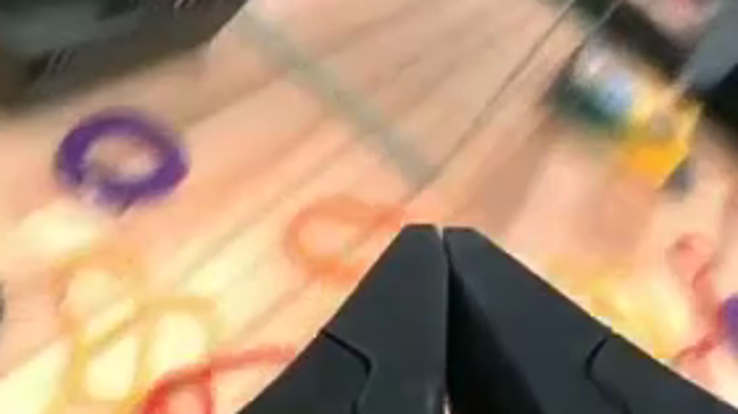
> Given 6 inches, is the surface at (285, 299) nearer the camera than that?
no
> Give me the range from the camera to the surface at (3, 330).
11.5 inches
> How far away does the surface at (193, 404) sit from the point where this was shot?
12.1 inches
> Between the surface at (262, 407) and the surface at (9, 90), which is further from where the shot was taken?
the surface at (9, 90)
> How far off is the surface at (162, 246) from whoever took this picture?
13.7 inches
> Estimate the distance from the camera to the surface at (396, 112).
19.2 inches
> The surface at (396, 112) to the surface at (285, 299), how far?
6.5 inches
> how far is the surface at (3, 330) from the surface at (193, 404) in real life
2.7 inches
